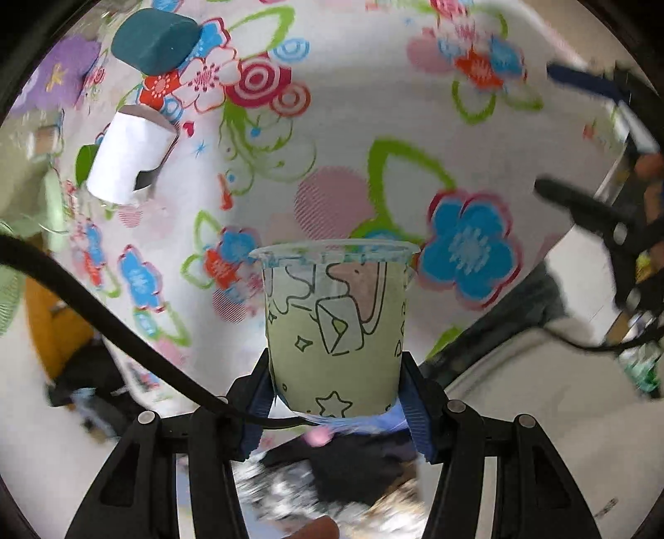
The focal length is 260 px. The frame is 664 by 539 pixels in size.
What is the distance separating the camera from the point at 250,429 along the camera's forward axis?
7.4 cm

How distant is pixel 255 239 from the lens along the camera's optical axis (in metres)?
0.194

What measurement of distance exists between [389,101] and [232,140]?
11.9 cm

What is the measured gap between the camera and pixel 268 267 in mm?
90

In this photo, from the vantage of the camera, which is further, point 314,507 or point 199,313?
point 314,507

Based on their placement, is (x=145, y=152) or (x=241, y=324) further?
(x=241, y=324)

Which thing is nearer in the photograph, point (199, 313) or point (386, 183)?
point (386, 183)

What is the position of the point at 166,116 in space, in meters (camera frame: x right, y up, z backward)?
(-0.156, 0.160, -0.156)

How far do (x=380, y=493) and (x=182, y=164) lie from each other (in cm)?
99.5

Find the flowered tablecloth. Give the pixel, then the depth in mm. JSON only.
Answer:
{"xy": [332, 137], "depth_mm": 150}

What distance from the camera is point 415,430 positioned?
0.082 m

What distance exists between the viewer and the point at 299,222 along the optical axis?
18.1 cm

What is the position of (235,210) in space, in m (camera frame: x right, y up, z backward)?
(-0.080, 0.063, -0.186)

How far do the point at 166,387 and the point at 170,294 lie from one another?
22.1 centimetres

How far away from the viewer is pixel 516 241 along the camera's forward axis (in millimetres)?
151

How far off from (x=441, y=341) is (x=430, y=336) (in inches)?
0.47

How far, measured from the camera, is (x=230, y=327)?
241mm

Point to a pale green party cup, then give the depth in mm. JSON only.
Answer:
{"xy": [336, 328], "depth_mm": 84}

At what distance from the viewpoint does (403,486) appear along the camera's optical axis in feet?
2.264
